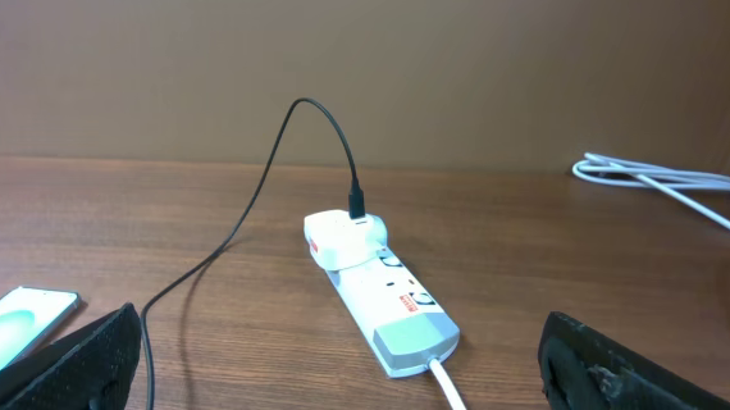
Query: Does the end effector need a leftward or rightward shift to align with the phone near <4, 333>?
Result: Left
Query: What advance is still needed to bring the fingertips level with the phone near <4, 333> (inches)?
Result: 6.7 inches
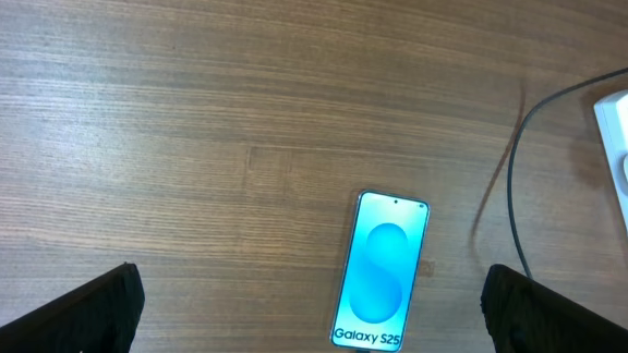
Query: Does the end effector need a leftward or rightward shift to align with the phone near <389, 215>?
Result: Right
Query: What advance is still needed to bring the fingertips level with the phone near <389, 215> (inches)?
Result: 7.9 inches
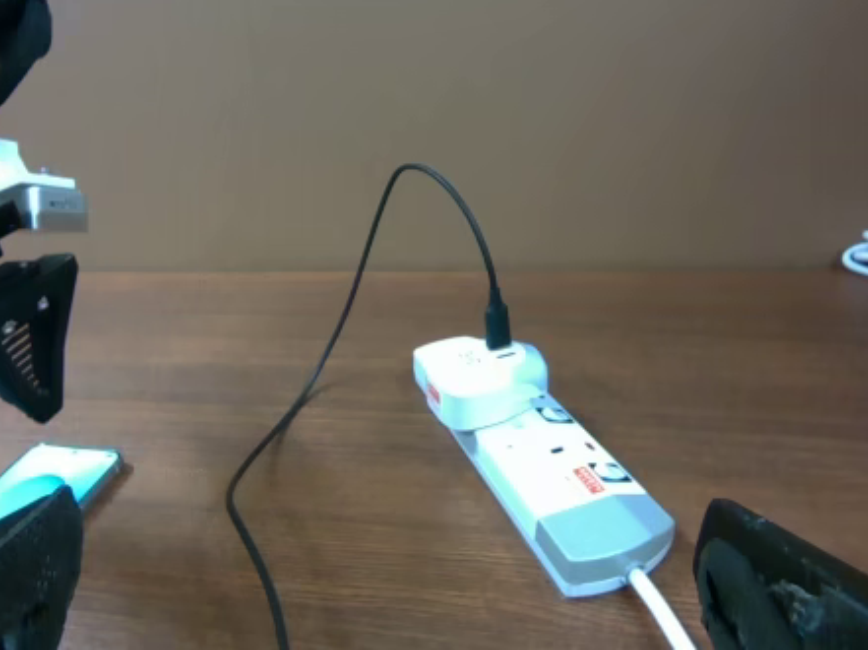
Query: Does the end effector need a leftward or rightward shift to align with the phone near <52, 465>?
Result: Left
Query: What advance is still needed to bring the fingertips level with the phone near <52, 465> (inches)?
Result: 9.4 inches
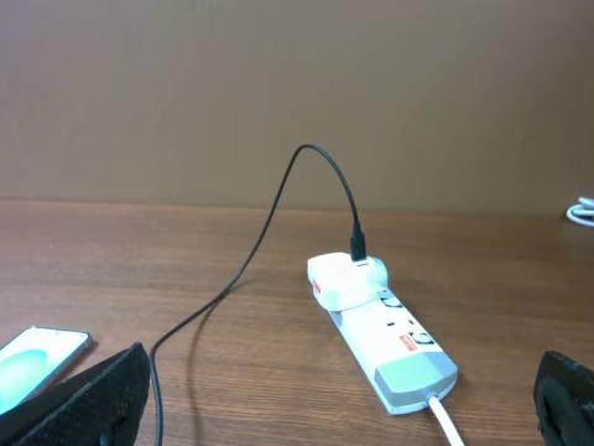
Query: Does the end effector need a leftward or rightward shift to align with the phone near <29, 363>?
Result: Left
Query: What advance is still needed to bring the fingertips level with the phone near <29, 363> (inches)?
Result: 7.1 inches
